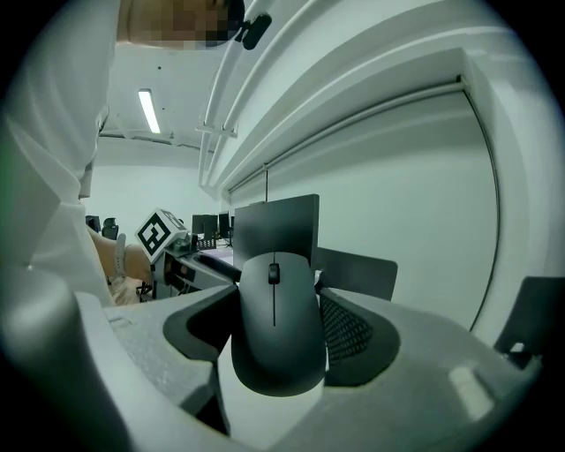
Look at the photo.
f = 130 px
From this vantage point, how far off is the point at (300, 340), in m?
roughly 0.063 meters
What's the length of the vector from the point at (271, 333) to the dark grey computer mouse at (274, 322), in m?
roughly 0.007 meters
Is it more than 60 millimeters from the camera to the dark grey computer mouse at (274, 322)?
yes
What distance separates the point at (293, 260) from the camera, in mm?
roughly 104 millimeters
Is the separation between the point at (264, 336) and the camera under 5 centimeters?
no
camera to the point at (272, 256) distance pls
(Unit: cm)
roughly 10.7 centimeters
